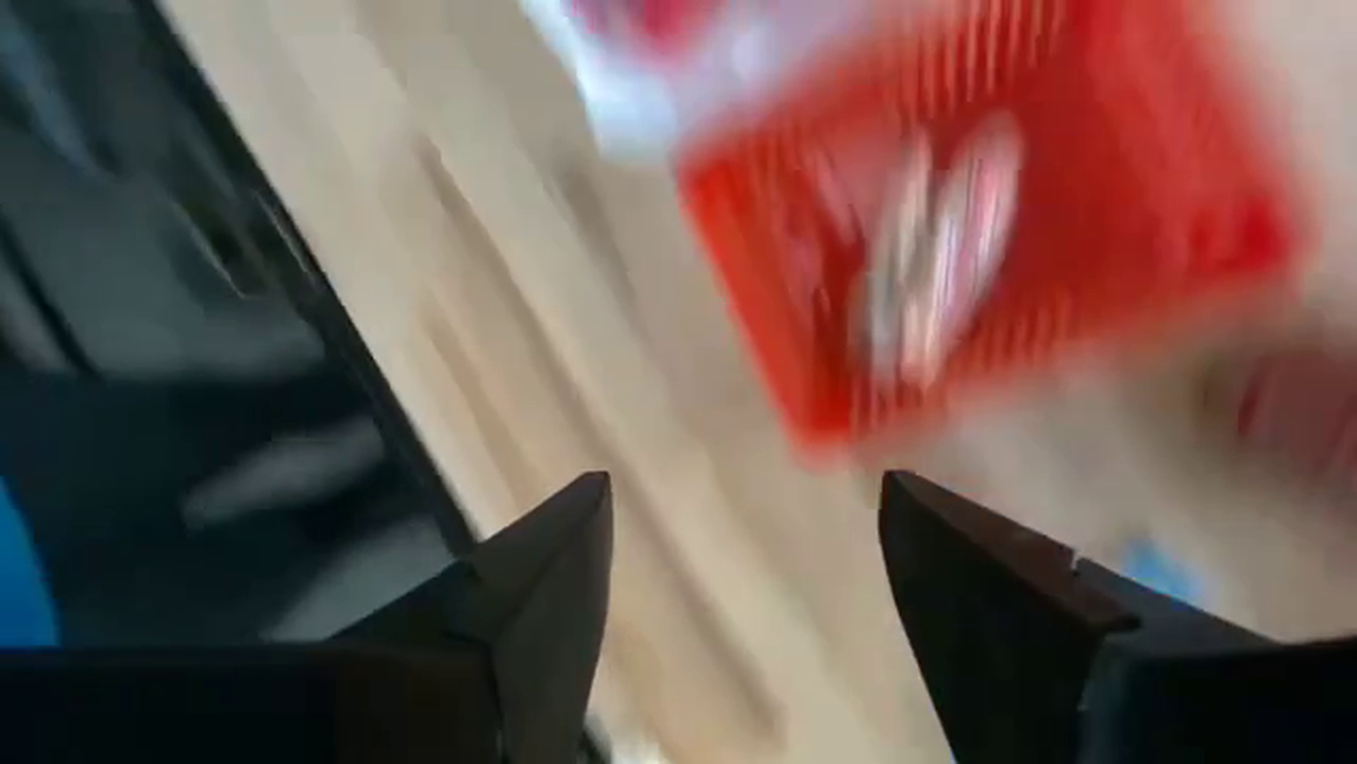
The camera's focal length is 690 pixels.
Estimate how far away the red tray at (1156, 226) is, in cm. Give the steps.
Real size ≈ 17.6 cm
Opposite edges: (733, 301), (1235, 90)
Size in pixels = √((1235 − 733)² + (301 − 90)²) = 545 px
Distance = focal length × real size / size in pixels = 690 × 17.6 / 545 = 22.3 cm
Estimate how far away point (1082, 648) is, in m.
0.060
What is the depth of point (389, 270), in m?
0.341
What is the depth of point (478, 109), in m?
0.311
